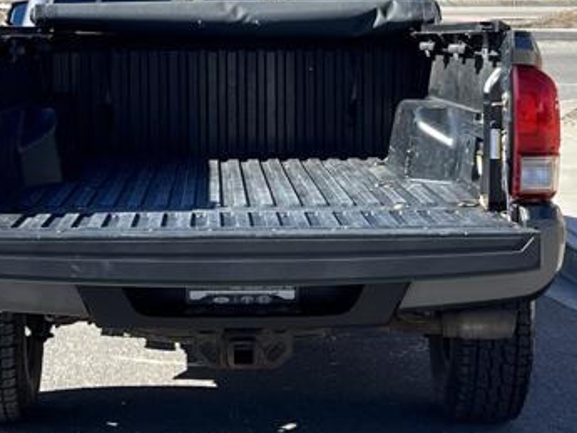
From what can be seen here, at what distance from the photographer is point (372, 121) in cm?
567

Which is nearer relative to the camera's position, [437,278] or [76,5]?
[437,278]

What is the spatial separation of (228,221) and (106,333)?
613 millimetres

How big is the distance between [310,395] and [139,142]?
1356mm

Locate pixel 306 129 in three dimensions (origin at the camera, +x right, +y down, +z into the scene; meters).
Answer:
(0.08, -0.39, 5.75)

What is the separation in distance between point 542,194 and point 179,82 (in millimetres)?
2043

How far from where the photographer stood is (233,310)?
409 cm

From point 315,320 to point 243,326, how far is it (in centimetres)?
23

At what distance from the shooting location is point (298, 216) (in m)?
4.23

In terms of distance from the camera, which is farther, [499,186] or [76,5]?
[76,5]

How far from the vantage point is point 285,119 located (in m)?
5.75

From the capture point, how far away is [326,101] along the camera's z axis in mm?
5724

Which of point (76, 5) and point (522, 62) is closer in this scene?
point (522, 62)

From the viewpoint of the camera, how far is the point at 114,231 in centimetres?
395

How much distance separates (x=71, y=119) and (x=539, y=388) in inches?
91.7

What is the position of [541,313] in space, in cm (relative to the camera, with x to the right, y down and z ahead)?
(132, 51, 672)

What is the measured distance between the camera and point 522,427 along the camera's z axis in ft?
16.6

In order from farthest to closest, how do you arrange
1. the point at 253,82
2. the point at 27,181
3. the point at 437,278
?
the point at 253,82 → the point at 27,181 → the point at 437,278

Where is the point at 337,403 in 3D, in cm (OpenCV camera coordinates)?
(20, 78, 531)

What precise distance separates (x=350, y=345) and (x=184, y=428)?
1378 millimetres

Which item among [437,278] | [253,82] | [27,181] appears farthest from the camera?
[253,82]

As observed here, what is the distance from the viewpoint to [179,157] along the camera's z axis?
5699 mm

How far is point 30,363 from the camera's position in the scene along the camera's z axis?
4.98 metres
